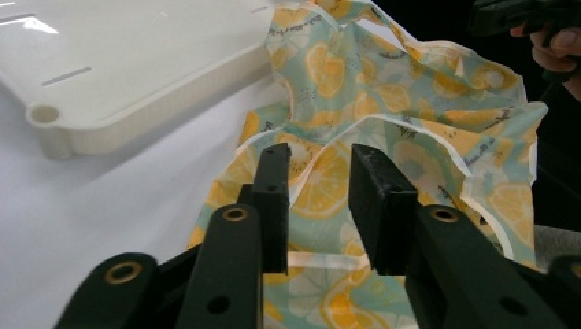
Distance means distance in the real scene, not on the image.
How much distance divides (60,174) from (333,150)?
0.568 ft

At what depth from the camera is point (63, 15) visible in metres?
0.248

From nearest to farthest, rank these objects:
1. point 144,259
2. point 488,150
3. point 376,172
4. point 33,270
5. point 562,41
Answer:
1. point 144,259
2. point 376,172
3. point 33,270
4. point 488,150
5. point 562,41

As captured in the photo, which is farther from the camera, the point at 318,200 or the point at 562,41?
the point at 562,41

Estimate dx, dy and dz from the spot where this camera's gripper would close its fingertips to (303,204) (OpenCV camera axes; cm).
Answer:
(-0.3, 2.1, 5.8)

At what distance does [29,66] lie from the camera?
21.3 centimetres

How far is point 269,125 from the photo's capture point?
0.250 meters

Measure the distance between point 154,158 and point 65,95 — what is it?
77 millimetres

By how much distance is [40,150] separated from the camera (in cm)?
19.1

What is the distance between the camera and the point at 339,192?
0.571 feet

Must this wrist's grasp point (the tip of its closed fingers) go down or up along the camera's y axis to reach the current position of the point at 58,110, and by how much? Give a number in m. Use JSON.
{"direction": "up", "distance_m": 0.033}

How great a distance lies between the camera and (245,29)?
0.337m

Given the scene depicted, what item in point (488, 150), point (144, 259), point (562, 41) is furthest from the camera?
point (562, 41)

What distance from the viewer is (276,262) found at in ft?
0.266

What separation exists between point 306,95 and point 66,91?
0.177 m

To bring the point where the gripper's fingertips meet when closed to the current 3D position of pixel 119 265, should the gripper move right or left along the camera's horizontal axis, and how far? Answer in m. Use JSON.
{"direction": "left", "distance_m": 0.044}

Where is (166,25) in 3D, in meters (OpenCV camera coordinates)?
(-0.122, -0.137, 0.290)

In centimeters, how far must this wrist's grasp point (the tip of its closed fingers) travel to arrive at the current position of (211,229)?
5.4

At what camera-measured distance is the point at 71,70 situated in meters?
0.225

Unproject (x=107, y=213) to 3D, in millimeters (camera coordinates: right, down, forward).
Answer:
(-117, 31, 188)

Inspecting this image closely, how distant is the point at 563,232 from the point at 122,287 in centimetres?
47.5

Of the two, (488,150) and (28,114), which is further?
(488,150)

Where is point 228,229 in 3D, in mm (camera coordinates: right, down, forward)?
(-14, 15, 67)

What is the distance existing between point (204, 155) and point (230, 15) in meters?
0.192

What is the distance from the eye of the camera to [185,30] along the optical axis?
297 mm

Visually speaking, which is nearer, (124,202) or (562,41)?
(124,202)

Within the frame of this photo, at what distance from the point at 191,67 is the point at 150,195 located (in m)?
0.132
